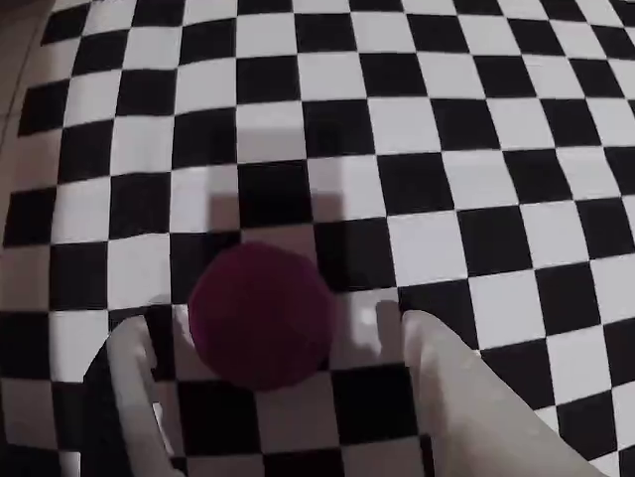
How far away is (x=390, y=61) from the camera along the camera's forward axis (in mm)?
174

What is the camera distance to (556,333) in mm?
144

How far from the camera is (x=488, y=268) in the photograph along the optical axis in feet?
0.491

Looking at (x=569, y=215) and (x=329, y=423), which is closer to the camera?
(x=329, y=423)

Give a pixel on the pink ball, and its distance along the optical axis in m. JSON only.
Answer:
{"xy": [261, 315], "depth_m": 0.112}

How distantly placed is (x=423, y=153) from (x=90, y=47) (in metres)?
0.125

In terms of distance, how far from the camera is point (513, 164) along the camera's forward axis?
0.535 ft

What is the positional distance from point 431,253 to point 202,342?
0.222ft

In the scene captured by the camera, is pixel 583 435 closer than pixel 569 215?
Yes

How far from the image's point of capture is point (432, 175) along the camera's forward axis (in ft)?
0.521

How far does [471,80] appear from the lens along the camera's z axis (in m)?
0.174

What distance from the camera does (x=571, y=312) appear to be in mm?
147

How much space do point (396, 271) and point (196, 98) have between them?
8.3cm

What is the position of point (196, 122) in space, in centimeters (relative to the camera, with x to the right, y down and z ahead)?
(-4.9, -3.4, 15.9)

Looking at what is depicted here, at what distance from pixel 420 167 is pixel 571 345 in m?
0.069

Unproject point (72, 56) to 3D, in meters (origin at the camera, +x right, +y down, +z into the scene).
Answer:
(-0.104, -0.065, 0.163)

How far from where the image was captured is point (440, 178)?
6.25 inches
